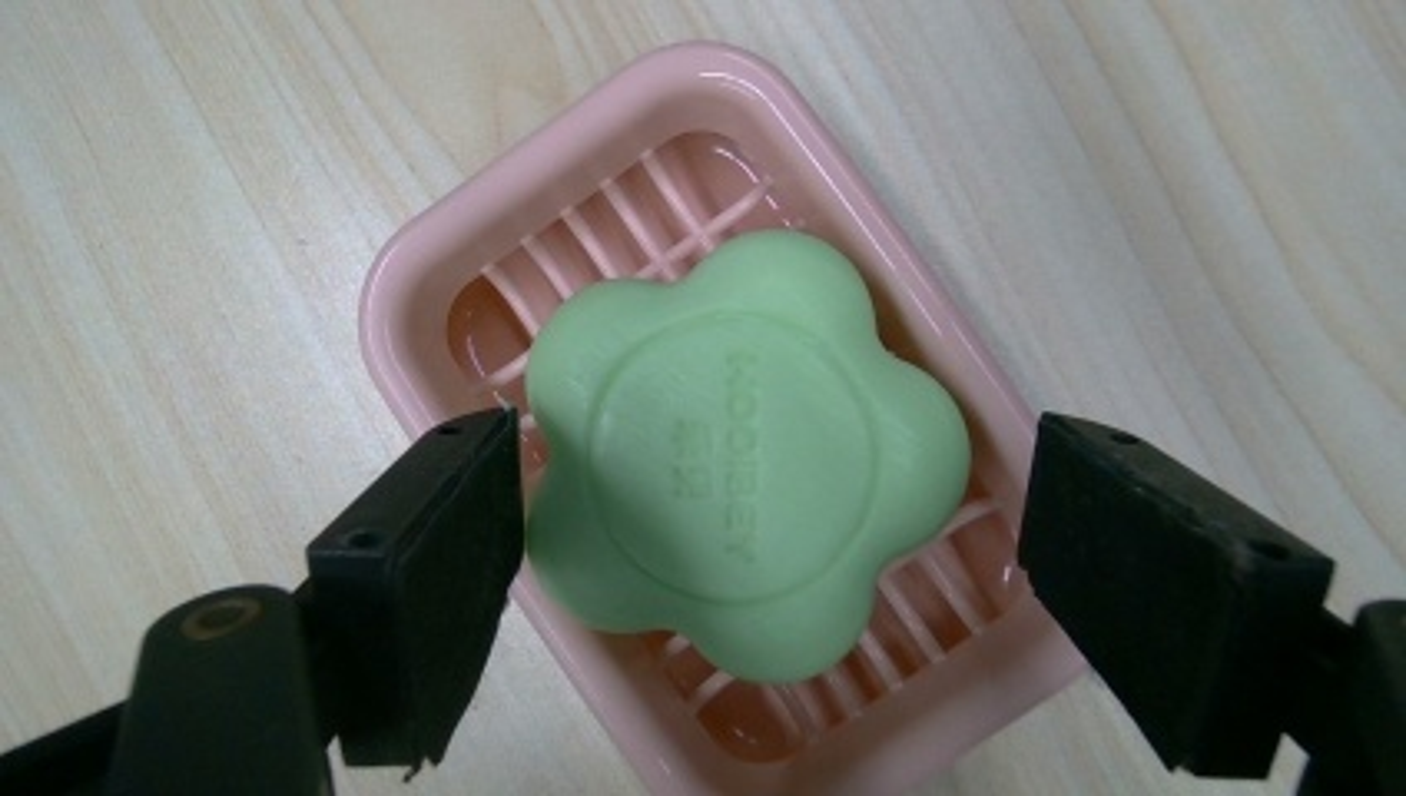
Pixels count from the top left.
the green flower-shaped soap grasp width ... 6 cm
